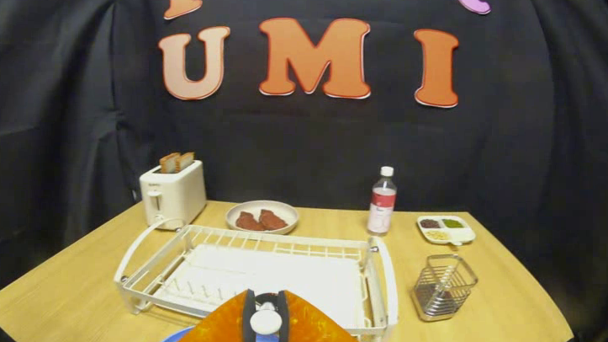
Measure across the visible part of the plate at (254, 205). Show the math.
Physical span ≈ 19.9 cm
Edge pixels: (225, 217), (298, 217)
Span in pixels = 298 − 225 = 73 px
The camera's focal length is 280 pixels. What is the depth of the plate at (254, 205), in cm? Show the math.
Distance from the camera = focal length × physical span / span in pixels = 280 × 19.9 / 73 = 76.3 cm
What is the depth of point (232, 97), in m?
0.863
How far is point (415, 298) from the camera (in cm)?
37.3
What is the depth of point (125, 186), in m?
0.984
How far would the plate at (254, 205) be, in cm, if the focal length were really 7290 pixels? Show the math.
Distance from the camera = focal length × physical span / span in pixels = 7290 × 19.9 / 73 = 1987.3 cm
